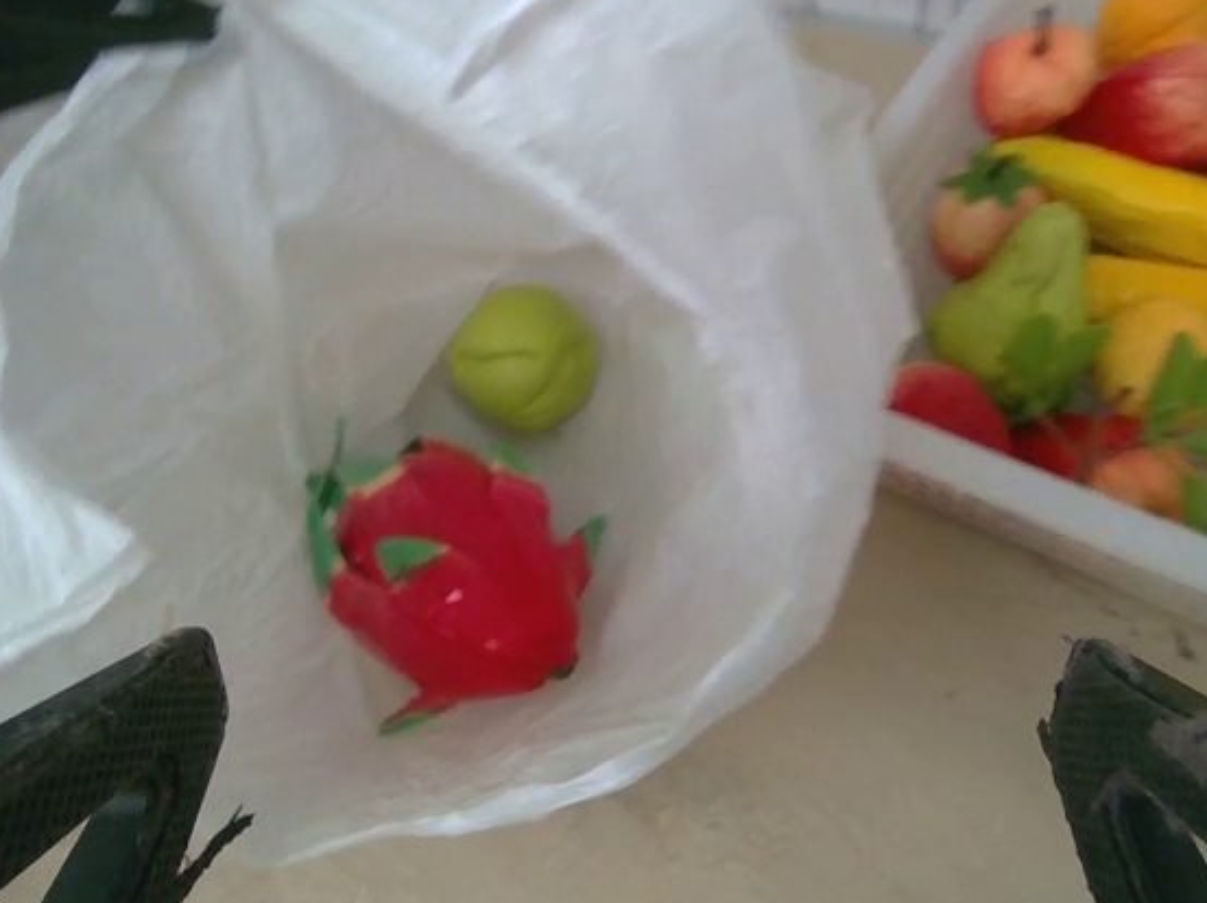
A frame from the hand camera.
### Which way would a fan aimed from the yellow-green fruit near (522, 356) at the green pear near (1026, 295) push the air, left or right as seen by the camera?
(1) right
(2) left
1

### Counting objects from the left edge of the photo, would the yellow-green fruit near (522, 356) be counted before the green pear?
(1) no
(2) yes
2

